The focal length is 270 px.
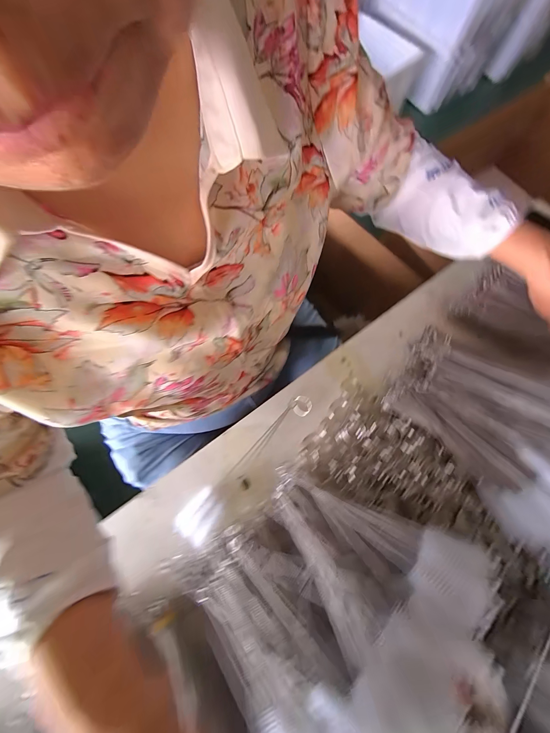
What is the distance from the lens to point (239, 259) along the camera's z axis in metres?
0.220

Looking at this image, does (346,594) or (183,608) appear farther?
(183,608)

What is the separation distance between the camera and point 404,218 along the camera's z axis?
343mm

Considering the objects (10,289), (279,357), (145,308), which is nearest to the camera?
(10,289)

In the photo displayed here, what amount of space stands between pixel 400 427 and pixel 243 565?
23.3 centimetres

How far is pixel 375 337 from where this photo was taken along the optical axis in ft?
1.302

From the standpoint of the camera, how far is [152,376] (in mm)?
218

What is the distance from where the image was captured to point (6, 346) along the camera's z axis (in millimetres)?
154

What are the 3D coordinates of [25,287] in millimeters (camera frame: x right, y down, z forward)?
(-129, -41, 140)

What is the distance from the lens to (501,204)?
29.5 centimetres

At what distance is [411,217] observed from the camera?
338mm

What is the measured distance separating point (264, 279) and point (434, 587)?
0.293 metres

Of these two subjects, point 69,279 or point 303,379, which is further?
point 303,379

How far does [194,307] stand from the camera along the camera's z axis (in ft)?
0.672

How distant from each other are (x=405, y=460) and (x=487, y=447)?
82 millimetres

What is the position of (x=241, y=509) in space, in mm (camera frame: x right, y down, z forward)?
(-41, 173, 329)

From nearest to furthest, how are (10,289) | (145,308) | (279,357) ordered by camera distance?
(10,289)
(145,308)
(279,357)

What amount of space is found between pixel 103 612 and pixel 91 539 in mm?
66

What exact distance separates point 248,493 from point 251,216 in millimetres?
300

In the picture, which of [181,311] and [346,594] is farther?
[346,594]

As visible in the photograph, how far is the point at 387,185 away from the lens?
1.012ft

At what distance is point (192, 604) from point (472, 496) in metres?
0.319

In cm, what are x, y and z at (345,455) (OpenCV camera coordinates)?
(8.8, 11.0, 33.6)
